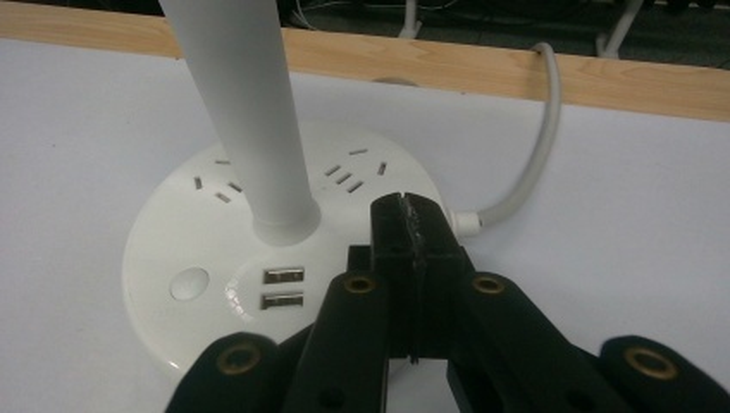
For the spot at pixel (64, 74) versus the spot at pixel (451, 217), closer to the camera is the spot at pixel (451, 217).
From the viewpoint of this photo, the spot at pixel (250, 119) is 9 cm away.
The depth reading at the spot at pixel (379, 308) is 7 cm.
